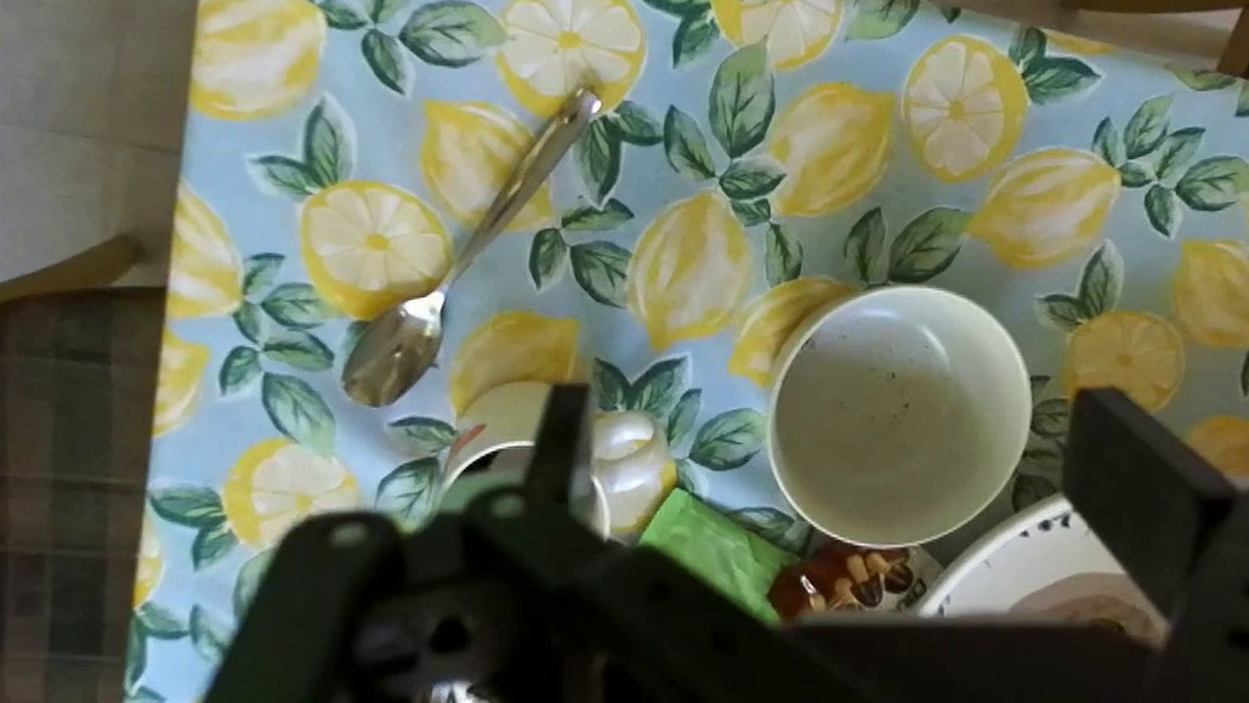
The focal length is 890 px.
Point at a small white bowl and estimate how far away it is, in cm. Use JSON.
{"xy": [898, 412], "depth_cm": 53.0}
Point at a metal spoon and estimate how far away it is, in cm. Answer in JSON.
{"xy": [495, 216], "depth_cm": 47.1}
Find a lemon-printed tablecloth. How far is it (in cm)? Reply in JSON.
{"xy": [1005, 289], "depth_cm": 53.2}
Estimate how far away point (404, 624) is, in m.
0.109
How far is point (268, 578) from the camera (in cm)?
10.0
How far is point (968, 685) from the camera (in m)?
0.087
